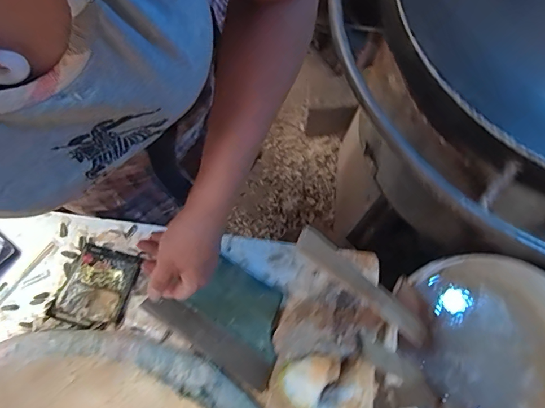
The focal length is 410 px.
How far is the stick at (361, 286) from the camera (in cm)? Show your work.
Edges: (300, 234), (426, 337)
Real span ~ 20.3 cm
Apparent span = sqrt((426 - 300)**2 + (337 - 234)**2) = 163 px
Distance = focal length * real span / apparent span = 410 * 20.3 / 163 = 51.1 cm
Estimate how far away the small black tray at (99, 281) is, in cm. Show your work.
Edges: (109, 248), (79, 327)
Real span ~ 12.0 cm
Apparent span = sqrt((109 - 79)**2 + (327 - 248)**2) = 85 px
Distance = focal length * real span / apparent span = 410 * 12.0 / 85 = 57.9 cm
